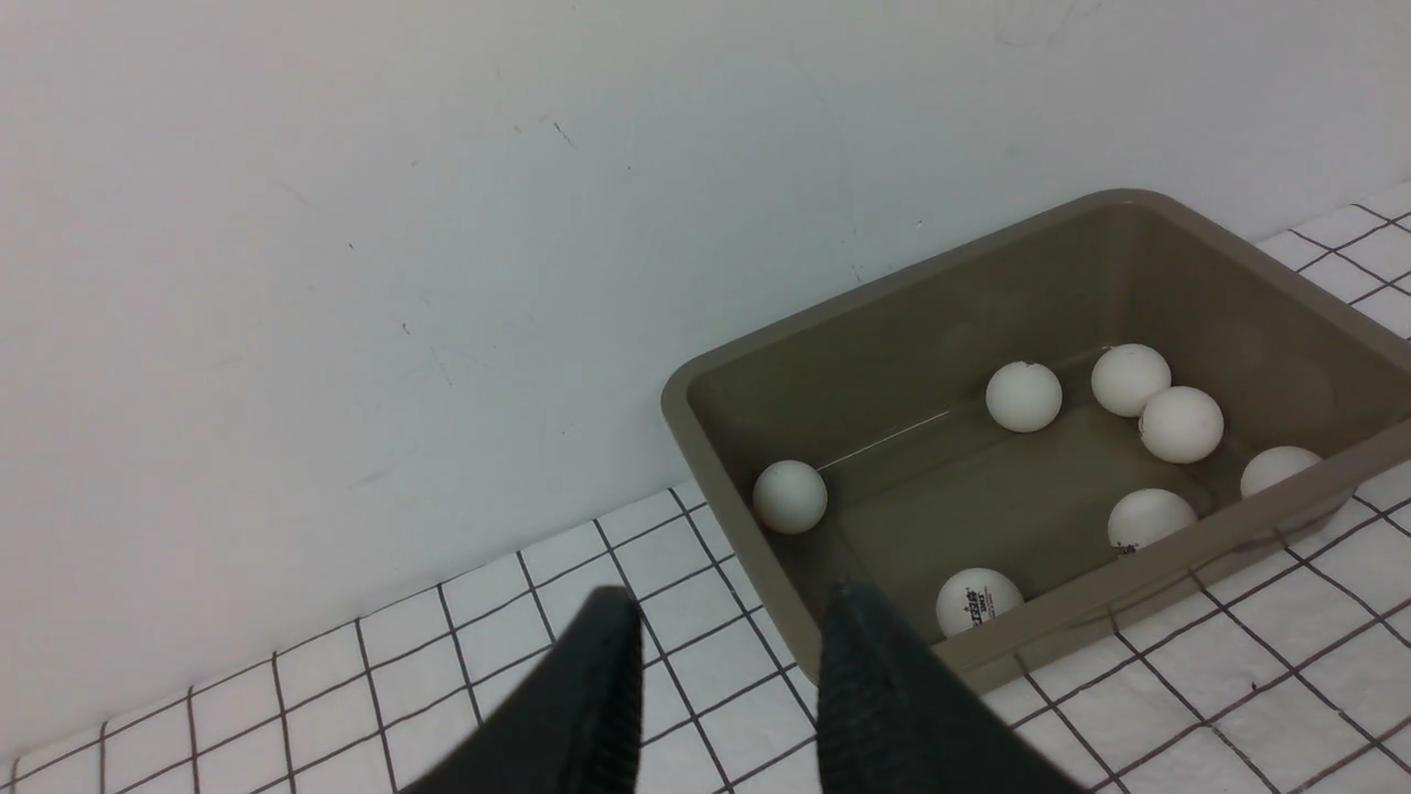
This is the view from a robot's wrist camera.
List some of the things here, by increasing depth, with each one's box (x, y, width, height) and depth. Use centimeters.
white ball: [936, 568, 88, 69], 45.4 cm
white ball: [1108, 489, 89, 67], 47.5 cm
white ball: [1240, 446, 82, 51], 47.7 cm
brown plastic bin: [663, 190, 748, 499], 51.3 cm
white ball: [1139, 386, 85, 78], 51.3 cm
white ball: [753, 460, 75, 74], 52.6 cm
white ball: [1091, 344, 81, 74], 53.9 cm
white ball: [985, 362, 78, 70], 54.9 cm

